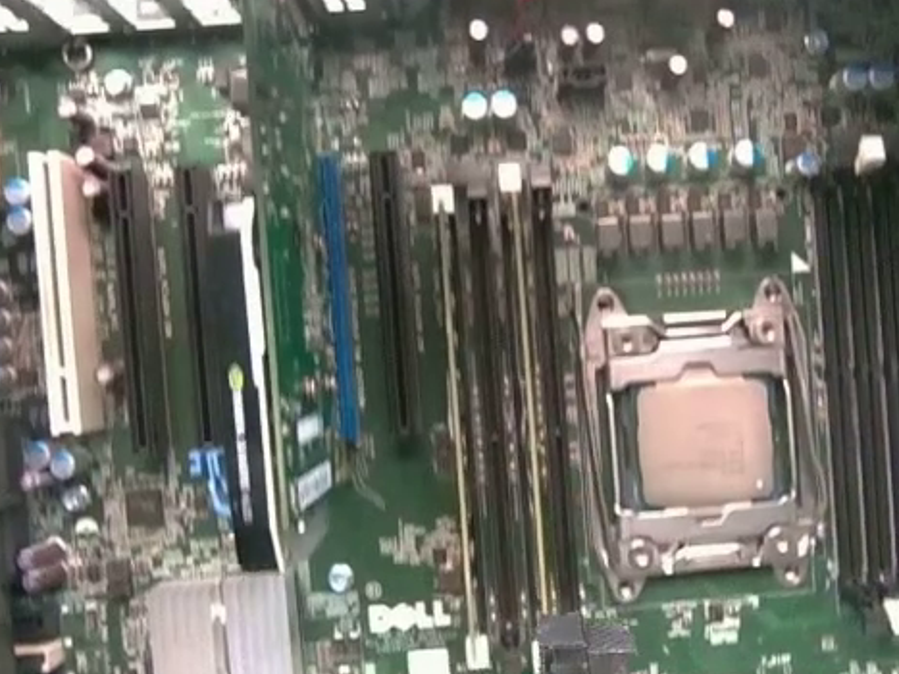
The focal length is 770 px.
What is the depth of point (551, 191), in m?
0.23
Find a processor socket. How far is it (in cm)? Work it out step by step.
Pixel: (693, 449)
Endpoints: (687, 313), (708, 570)
Size in pixels = √((708 − 687)² + (570 − 313)²) = 258 px
Real size ≈ 8.5 cm
Depth = focal length × real size / size in pixels = 770 × 8.5 / 258 = 25.4 cm
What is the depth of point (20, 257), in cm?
24.0
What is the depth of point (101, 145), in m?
0.24
